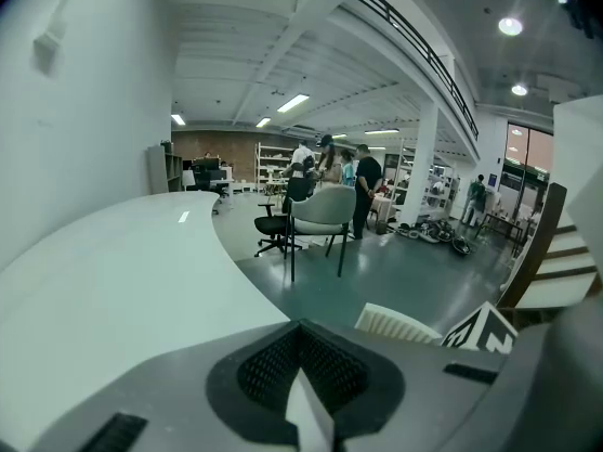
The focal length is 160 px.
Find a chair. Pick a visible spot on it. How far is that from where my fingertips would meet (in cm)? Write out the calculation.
Where the fingertips would meet: at (309, 313), depth ~ 11.0 cm
Chair: at (320, 216), depth ~ 107.0 cm
Forward = object depth - fingertip depth = 107.0 - 11.0 = 96.0 cm
Right of the fingertips ~ 14.2 cm
Down from the fingertips ~ -20.2 cm
Distance = sqrt(forward**2 + right**2 + down**2) = sqrt(96.0**2 + 14.2**2 + (-20.2)**2) = 99.1 cm
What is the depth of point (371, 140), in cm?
488.7
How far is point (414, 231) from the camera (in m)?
2.48
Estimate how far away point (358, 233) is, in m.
2.65
